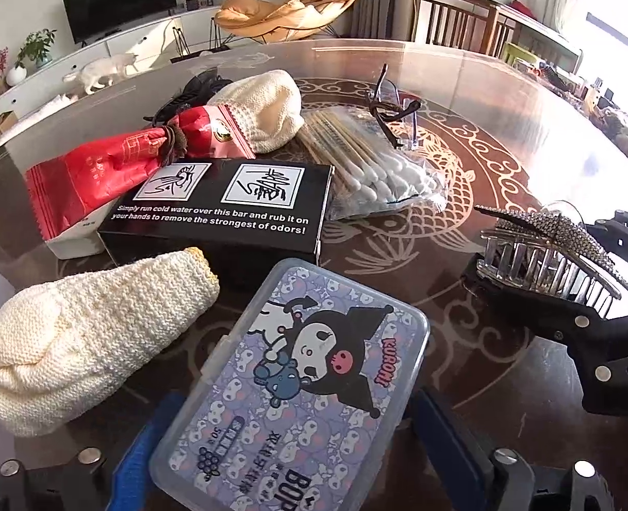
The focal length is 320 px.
the flat plastic box at (x=293, y=405) camera depth ... 8.4cm
sensor-to-table at (x=483, y=163) distance ... 23.3cm
the surface at (x=121, y=206) observed depth ... 13.3cm
the surface at (x=412, y=405) depth ... 10.9cm
the surface at (x=113, y=80) depth ... 189.7cm
the table at (x=483, y=163) to the flat plastic box at (x=293, y=405) dist ... 24.5cm
the surface at (x=25, y=316) distance from lens ... 6.8cm
